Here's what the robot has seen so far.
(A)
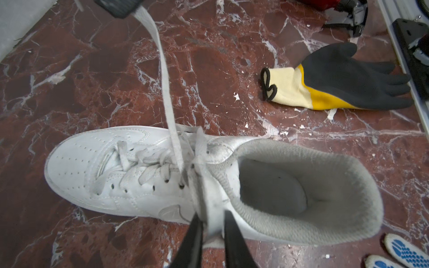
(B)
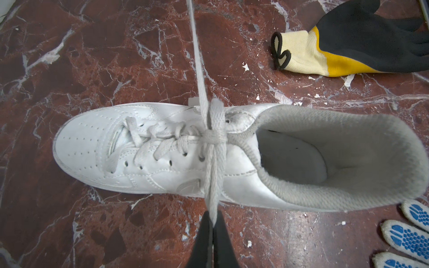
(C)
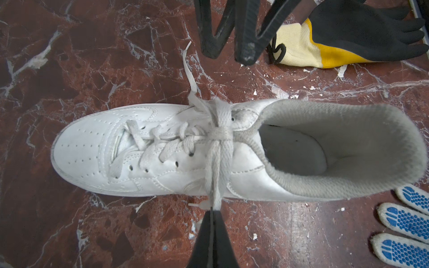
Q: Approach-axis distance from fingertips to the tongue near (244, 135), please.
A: Close to 1.6 centimetres.
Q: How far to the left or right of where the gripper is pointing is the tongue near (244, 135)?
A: Best guess: 1.9 centimetres right.
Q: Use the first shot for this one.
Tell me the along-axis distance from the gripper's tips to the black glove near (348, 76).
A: The black glove near (348, 76) is 19.1 centimetres ahead.
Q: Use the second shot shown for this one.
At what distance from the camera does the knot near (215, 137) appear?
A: Looks like 8.4 centimetres.
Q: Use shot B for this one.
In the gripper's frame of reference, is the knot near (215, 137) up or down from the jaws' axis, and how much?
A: Move 4.8 centimetres up.
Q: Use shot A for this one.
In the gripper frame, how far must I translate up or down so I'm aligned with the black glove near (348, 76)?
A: Target offset 5.6 centimetres up.
